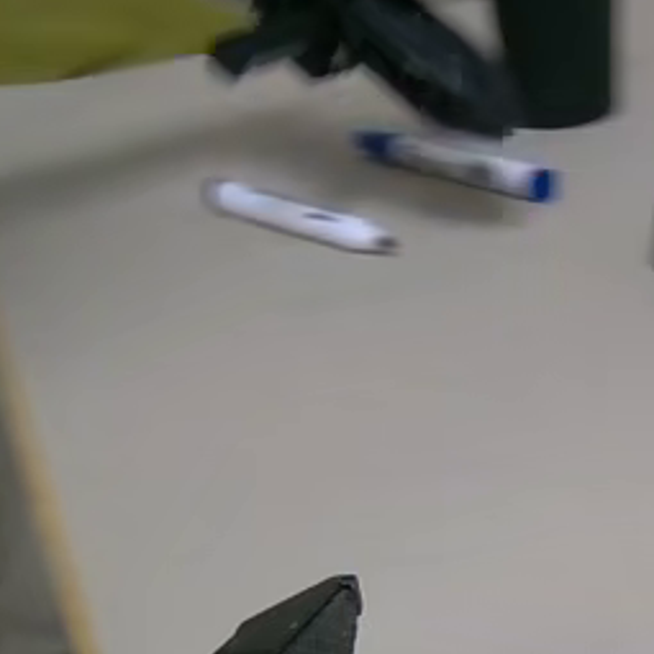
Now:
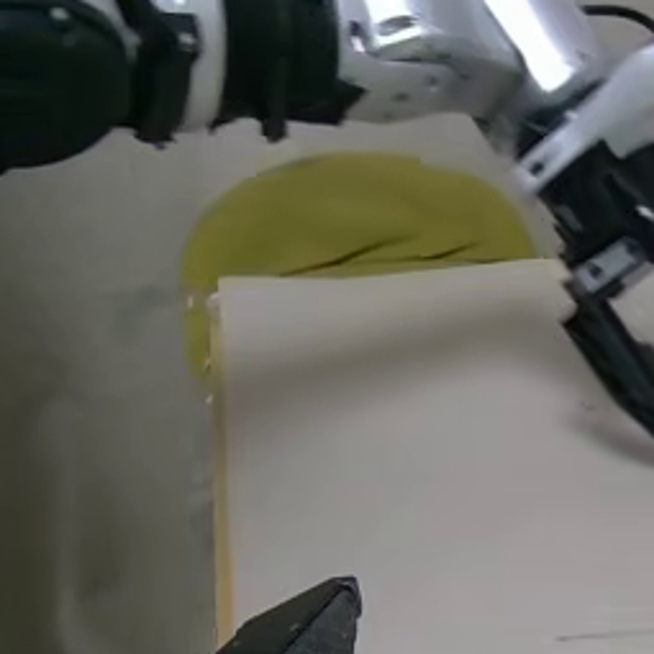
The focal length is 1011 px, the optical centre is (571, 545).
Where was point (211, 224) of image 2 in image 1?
out of view
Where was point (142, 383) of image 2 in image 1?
out of view
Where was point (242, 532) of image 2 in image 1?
[6, 289]
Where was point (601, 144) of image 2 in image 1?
out of view
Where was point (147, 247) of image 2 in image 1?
out of view
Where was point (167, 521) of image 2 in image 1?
out of view
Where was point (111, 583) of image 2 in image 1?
out of view
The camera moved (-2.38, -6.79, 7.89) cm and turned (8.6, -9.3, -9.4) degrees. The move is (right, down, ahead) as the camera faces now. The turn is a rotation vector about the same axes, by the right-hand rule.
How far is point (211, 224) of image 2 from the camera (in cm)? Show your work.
Match in image 1: out of view, so can't triangulate
Estimated depth ~ 95.7 cm
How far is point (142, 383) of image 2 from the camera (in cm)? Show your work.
Match in image 1: out of view, so can't triangulate
Estimated depth ~ 112.5 cm
